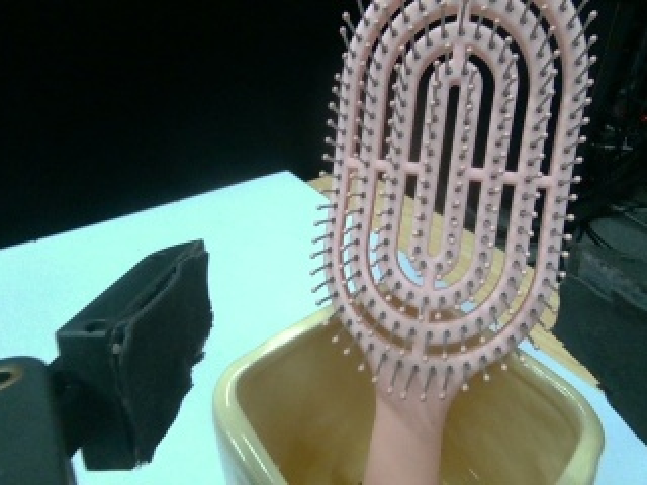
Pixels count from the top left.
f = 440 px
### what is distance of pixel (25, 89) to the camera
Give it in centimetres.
I'd say 52.4 centimetres.

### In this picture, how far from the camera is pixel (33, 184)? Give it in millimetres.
I'd say 577 millimetres.

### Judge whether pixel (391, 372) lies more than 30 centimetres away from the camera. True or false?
false

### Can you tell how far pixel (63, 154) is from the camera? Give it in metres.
Around 0.576 metres.

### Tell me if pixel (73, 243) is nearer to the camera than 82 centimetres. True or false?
true

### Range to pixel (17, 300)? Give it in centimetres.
It's 31.9 centimetres away.

